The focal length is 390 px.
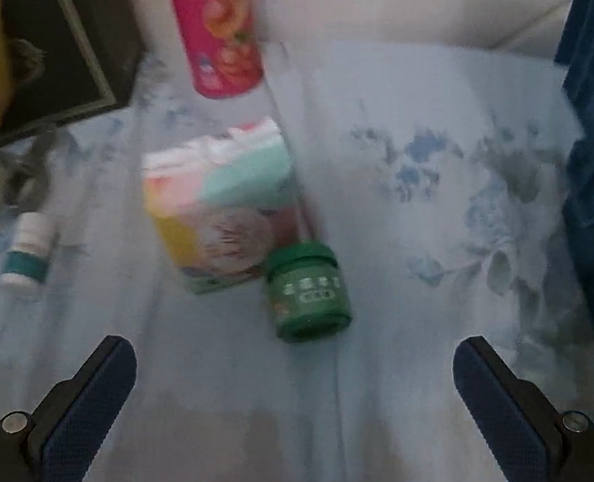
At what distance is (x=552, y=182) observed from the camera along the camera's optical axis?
252 millimetres

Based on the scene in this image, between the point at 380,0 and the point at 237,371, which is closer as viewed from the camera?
the point at 237,371

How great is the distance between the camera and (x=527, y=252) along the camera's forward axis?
22.7 centimetres

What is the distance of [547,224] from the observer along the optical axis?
0.235 meters

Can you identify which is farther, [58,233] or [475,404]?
[58,233]

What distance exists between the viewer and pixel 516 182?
25.6cm

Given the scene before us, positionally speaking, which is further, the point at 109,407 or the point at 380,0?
the point at 380,0

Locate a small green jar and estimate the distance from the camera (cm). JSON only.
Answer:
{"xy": [307, 294], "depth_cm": 19.2}

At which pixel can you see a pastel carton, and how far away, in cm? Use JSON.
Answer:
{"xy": [222, 206], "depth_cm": 17.4}

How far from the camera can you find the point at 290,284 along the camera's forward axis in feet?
0.643

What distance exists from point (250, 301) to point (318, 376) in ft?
0.197

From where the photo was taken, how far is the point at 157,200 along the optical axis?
0.560 feet

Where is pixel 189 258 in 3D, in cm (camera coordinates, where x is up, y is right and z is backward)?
(-0.9, -5.6, -19.9)

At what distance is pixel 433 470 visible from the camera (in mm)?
170

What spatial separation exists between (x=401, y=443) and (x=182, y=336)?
0.454ft

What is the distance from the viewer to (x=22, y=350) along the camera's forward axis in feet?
0.708

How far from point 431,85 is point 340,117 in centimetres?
9.8

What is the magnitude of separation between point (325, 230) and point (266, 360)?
0.296ft

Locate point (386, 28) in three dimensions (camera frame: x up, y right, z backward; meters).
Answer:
(0.229, 0.098, -0.367)
